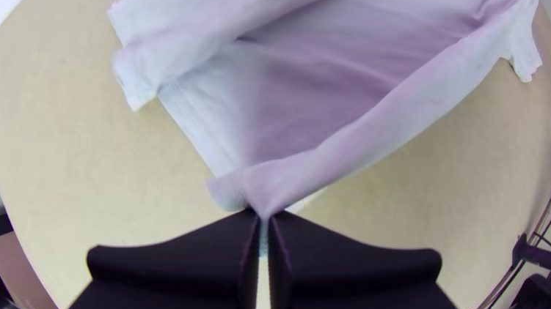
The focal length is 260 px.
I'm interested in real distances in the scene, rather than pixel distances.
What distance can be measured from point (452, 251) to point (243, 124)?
277 millimetres

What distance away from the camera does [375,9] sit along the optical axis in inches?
8.59

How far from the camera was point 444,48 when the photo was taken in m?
0.228

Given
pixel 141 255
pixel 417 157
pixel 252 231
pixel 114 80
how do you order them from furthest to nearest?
pixel 417 157 → pixel 114 80 → pixel 252 231 → pixel 141 255

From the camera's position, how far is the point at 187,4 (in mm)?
199

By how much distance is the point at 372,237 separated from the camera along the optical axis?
0.218m

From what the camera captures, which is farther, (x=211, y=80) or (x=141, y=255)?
(x=211, y=80)

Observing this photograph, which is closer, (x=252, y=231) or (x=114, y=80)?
(x=252, y=231)

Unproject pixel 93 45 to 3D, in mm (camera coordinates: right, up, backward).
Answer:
(-183, 110, -189)

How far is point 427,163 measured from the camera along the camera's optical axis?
0.737 ft

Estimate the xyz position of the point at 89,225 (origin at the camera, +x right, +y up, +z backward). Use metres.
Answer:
(-0.179, -0.071, -0.190)

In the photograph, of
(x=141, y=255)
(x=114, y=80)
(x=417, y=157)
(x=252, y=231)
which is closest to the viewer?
(x=141, y=255)

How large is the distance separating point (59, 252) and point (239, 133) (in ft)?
0.798

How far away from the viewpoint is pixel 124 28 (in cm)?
19.3

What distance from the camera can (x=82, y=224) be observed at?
0.622 feet

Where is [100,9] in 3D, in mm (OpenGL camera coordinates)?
(-186, 154, -189)

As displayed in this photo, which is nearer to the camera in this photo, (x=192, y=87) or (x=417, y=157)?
(x=192, y=87)

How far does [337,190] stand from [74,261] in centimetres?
28.0

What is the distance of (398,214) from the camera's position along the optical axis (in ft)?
0.726

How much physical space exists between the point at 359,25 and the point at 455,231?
0.832 feet

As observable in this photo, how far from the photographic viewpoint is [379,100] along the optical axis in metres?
0.217

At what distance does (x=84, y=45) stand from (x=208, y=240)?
0.258 m

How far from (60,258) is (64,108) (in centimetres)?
16.6
